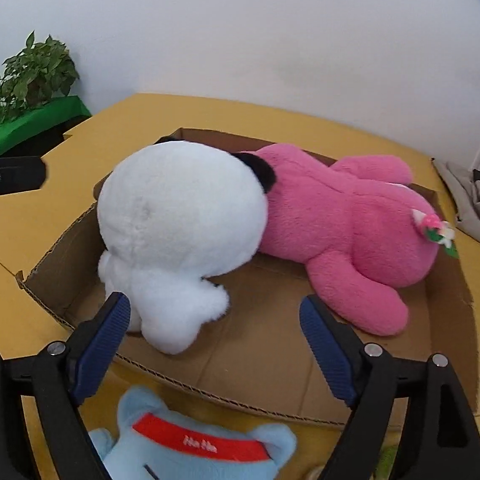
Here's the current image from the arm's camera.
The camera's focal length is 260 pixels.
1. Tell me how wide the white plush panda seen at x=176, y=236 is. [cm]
Around 13.4 centimetres, I'd say.
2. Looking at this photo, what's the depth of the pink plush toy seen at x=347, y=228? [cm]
25.6 centimetres or so.
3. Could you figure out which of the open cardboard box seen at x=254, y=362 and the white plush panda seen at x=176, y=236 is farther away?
The open cardboard box is the farther one.
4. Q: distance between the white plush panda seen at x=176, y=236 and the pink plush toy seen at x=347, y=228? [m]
I get 0.185 metres.
